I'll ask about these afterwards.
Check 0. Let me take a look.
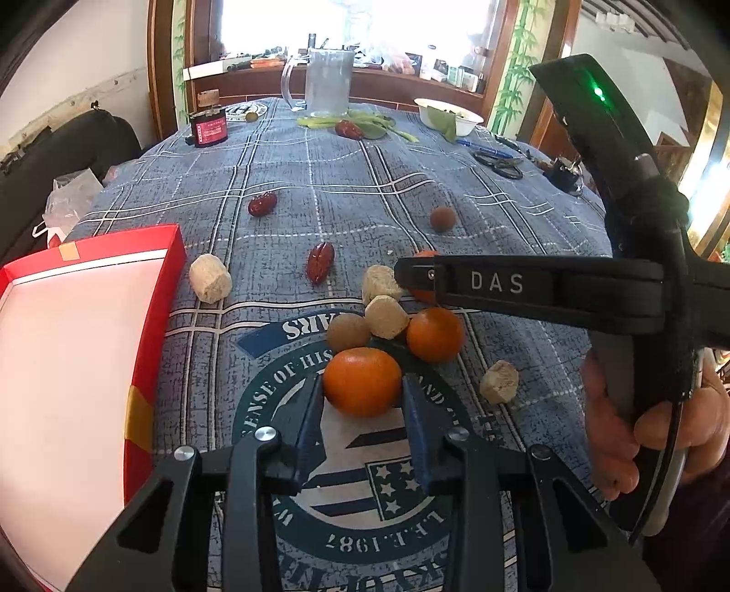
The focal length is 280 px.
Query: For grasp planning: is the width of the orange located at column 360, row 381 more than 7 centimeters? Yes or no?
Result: no
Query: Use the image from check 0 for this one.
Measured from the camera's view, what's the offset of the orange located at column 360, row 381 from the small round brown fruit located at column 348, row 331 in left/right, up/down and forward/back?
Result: 0.7 centimeters to the right; 1.7 centimeters down; 3.5 centimeters back
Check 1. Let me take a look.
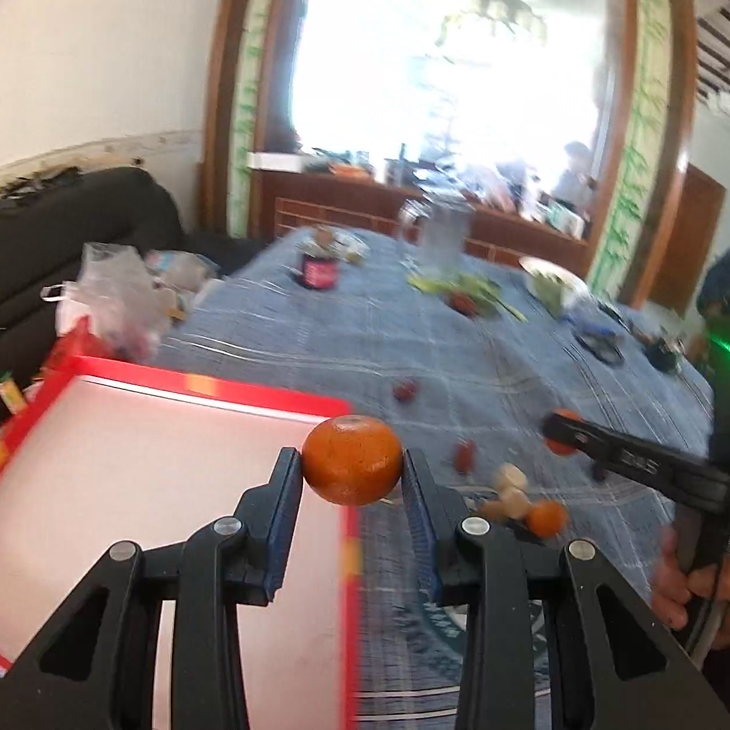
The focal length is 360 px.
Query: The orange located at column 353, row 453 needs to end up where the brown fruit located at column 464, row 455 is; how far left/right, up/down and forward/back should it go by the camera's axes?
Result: 9.3 centimeters to the right; 4.8 centimeters down; 17.3 centimeters forward
